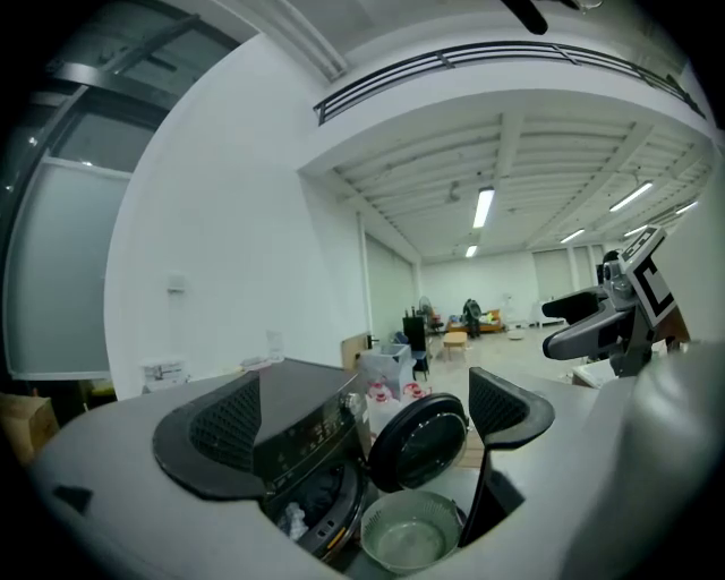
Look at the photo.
**Is the point at (259, 264) in front of the point at (496, 168), as seen from the camera?**
Yep

**Give the depth of the point at (314, 300) relative to the camera. Measure in feet.**
4.9 feet

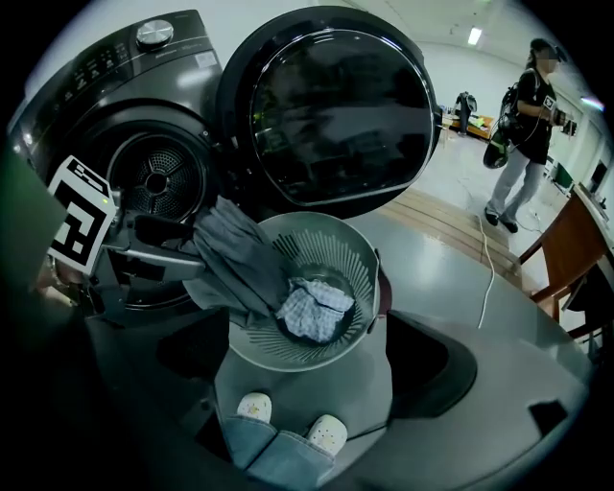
**Is the point at (315, 189) in front of the point at (353, 270), as seen from the camera?**
Yep

**Give the depth of the point at (395, 120) relative to the camera. Measure in feet.**
0.6 feet

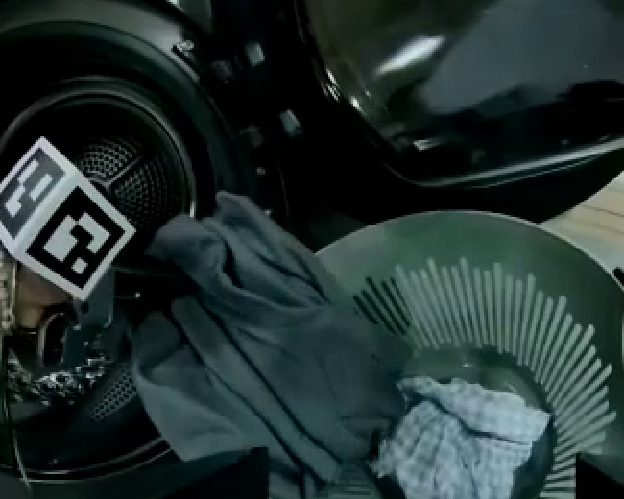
**Is the point at (429, 411) in front of the point at (527, 442), as seen from the camera?**
Nope

**Give the depth of the point at (546, 405) relative to the camera. Measure in feet.**
0.9 feet

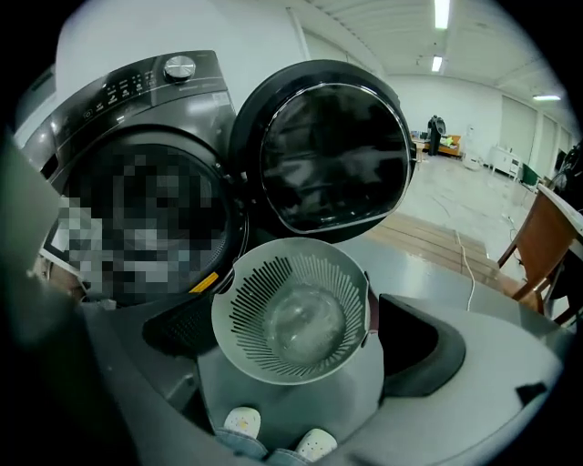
**Is the point at (309, 349) in front of the point at (225, 150), as seen from the camera?**
Nope

**Give the depth of the point at (234, 259) relative to the camera. Measure in feet.**
1.2 feet

